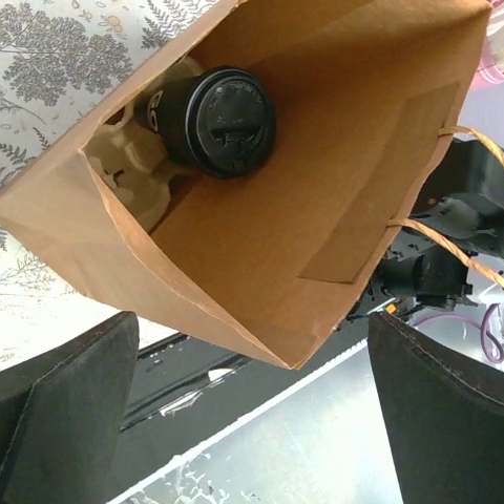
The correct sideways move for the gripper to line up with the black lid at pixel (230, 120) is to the left.
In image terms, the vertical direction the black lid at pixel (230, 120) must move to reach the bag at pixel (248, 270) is down.
